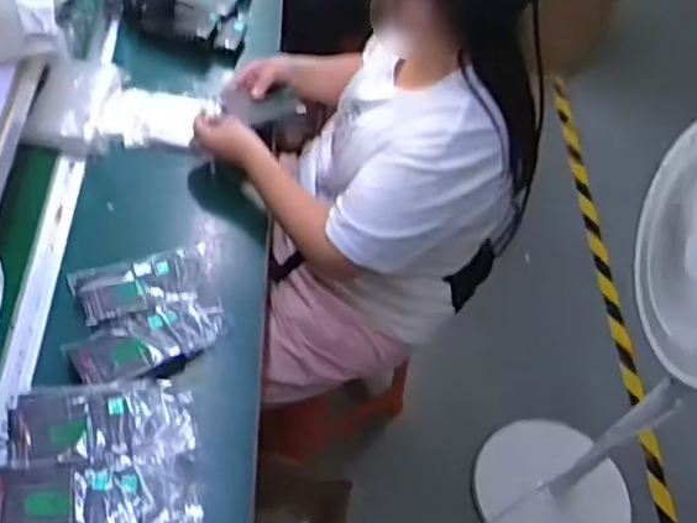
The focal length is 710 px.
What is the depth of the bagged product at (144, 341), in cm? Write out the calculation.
Edge pixels: (72, 367), (225, 318)
Real span ≈ 22.0 cm
Apparent span = √((225 - 72)² + (367 - 318)²) = 161 px
Distance from the camera = focal length · real span / apparent span = 710 · 22.0 / 161 = 97.0 cm
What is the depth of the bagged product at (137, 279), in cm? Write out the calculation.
Edge pixels: (75, 301), (208, 270)
Real span ≈ 19.6 cm
Apparent span = √((208 - 75)² + (301 - 270)²) = 137 px
Distance from the camera = focal length · real span / apparent span = 710 · 19.6 / 137 = 101.6 cm
